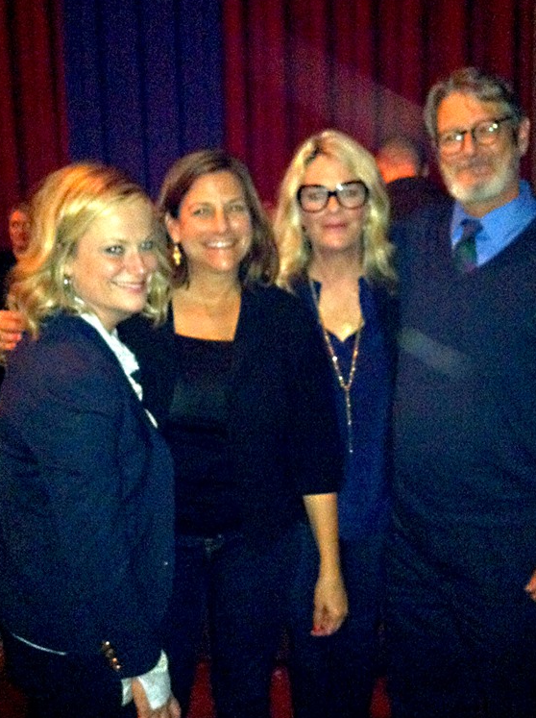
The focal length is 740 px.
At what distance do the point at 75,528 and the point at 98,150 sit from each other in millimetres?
4083

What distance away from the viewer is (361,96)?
4532 mm

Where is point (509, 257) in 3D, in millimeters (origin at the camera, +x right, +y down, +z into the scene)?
(495, -208, 1517)

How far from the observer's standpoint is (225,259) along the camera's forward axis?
1.60 m

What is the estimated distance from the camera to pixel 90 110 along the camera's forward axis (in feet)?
15.5

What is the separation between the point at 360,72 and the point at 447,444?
3.56m

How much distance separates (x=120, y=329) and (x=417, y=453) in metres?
0.70

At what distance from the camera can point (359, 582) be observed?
68.9 inches

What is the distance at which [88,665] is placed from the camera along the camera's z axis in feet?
3.92

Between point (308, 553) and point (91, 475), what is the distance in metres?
0.77

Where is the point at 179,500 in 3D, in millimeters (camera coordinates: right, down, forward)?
(-185, 294, 1534)

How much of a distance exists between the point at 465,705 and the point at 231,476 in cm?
76

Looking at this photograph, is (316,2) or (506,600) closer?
(506,600)

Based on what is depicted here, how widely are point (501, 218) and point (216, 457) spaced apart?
774 millimetres

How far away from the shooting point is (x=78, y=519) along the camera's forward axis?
1106 millimetres

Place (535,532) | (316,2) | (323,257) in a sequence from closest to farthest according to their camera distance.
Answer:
(535,532) < (323,257) < (316,2)

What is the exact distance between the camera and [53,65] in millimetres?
4770

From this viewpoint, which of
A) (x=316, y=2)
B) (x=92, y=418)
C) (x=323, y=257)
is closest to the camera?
(x=92, y=418)

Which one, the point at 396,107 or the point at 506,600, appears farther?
the point at 396,107

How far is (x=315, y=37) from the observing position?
4.53 m

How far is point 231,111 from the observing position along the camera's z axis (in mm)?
4654

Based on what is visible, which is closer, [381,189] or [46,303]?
[46,303]

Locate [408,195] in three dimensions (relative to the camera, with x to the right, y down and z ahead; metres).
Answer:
(0.53, -0.62, 2.82)
